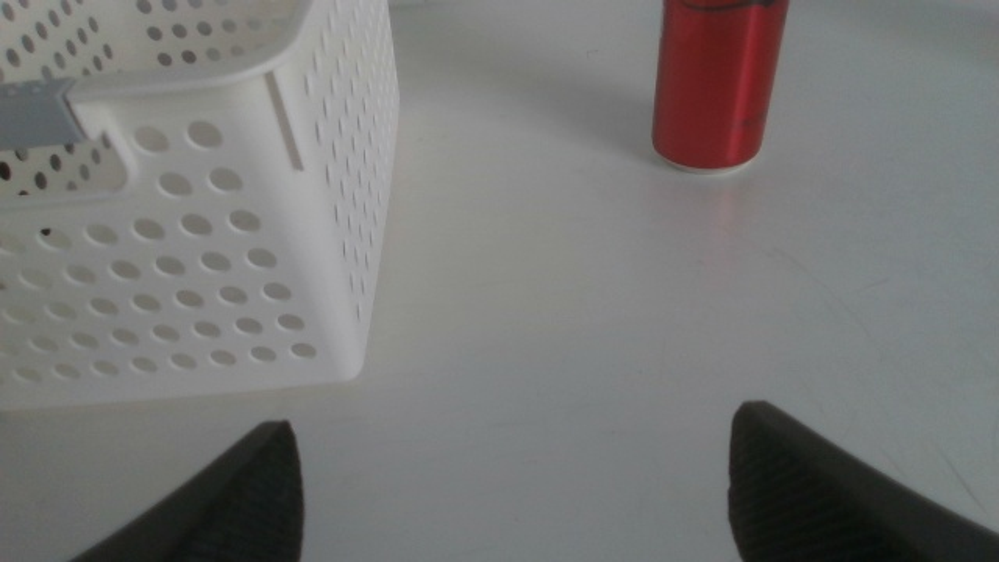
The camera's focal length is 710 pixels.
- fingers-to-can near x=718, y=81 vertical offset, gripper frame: Up 1.6 inches.
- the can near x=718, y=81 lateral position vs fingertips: Right 3.9 inches.
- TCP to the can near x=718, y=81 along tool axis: 9.5 inches.
